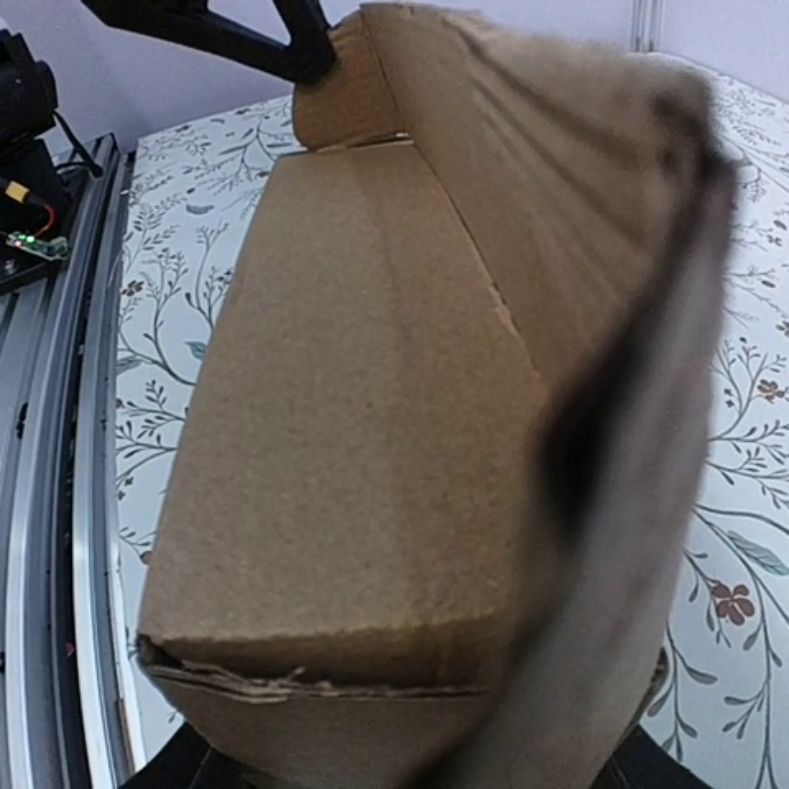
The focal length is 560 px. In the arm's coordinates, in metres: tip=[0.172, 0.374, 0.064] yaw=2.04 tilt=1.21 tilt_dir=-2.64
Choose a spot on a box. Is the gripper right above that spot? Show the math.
Box: at (364, 411)
Spot straight below the gripper: (405, 679)
Gap right in the picture ≈ 0.000 m
Gap up in the picture ≈ 0.020 m
Picture right, in the arm's axes = (cos(yaw), sin(yaw)) = (cos(2.04), sin(2.04)) = (-0.452, 0.892)
Picture up, in the arm's axes = (-sin(yaw), cos(yaw)) = (-0.892, -0.452)
Move = gap right × picture right + gap up × picture up = 0.000 × (-0.452, 0.892) + 0.020 × (-0.892, -0.452) = (-0.018, -0.009) m
Target = tip + move = (0.172, 0.374) + (-0.018, -0.009) = (0.154, 0.365) m
Length of the move = √((-0.018)² + (-0.009)²) = 0.02012 m
Lined up (within 0.02 m)? 0.02012 ≥ 0.02, so no
